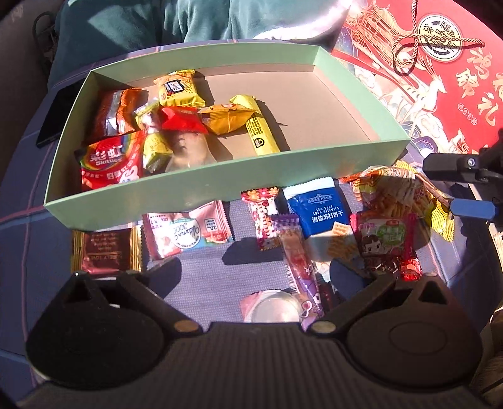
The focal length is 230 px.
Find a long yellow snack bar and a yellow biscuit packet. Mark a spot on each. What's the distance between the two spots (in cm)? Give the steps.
Long yellow snack bar: at (264, 144), depth ~ 23.1 cm
Yellow biscuit packet: at (177, 87), depth ~ 27.4 cm
Offset in the image plane ~ 14.7 cm
Depth offset = 27.4 - 23.1 = 4.3 cm
Distance = sqrt(offset in the image plane**2 + depth offset**2) = sqrt(14.7**2 + 4.3**2) = 15.3 cm
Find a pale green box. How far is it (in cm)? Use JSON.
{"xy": [294, 73], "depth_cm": 36.1}
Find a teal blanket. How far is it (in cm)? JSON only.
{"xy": [95, 30], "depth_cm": 32.3}
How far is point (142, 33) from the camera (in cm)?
38.7
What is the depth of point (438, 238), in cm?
22.7
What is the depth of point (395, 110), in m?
0.314
